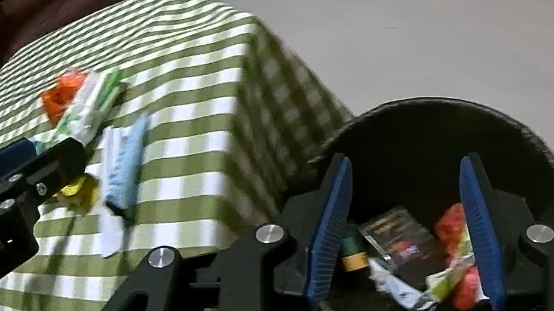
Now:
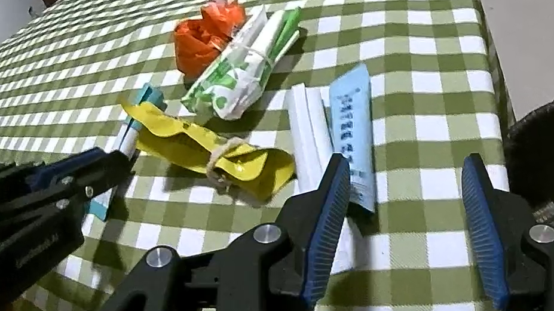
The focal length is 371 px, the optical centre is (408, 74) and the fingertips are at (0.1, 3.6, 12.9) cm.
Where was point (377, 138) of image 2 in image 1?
[143, 160]
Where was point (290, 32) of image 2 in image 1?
[111, 88]
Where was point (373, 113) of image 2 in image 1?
[145, 142]
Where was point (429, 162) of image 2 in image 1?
[167, 173]
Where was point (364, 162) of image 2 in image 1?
[126, 177]
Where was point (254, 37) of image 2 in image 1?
[87, 96]
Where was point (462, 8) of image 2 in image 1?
[234, 45]
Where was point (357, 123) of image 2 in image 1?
[129, 151]
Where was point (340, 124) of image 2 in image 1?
[119, 153]
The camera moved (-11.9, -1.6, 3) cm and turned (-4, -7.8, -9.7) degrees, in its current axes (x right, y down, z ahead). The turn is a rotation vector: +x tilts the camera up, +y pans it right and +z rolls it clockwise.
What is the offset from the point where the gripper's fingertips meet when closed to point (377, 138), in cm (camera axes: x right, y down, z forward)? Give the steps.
Same point in image 1: (143, 160)
Lens distortion: too large to triangulate
Estimated depth ≈ 16.1 cm
Right of the camera = (x − centre x) × depth ÷ focal length = (377 − 408) × 16.1 ÷ 371 = -1.3 cm
Down from the camera = (y − centre y) × depth ÷ focal length = (138 − 74) × 16.1 ÷ 371 = 2.8 cm
From the fingertips = (right, down, depth) − fingertips = (-1.3, 2.8, 16.1) − (0.1, 3.6, 12.9) = (-1.4, -0.8, 3.2) cm
Would the fingertips close on that exact spot? no
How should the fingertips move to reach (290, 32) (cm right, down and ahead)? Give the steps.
Same point in image 1: (111, 88)
Lens distortion: too large to triangulate
Estimated depth ≈ 20.7 cm
Right of the camera ≈ -6.9 cm
Down from the camera ≈ -2.4 cm
From the fingertips = (right, down, depth) − fingertips = (-6.9, -2.4, 20.7) − (0.1, 3.6, 12.9) = (-7.0, -6.0, 7.8) cm
Would the fingertips close on that exact spot? no
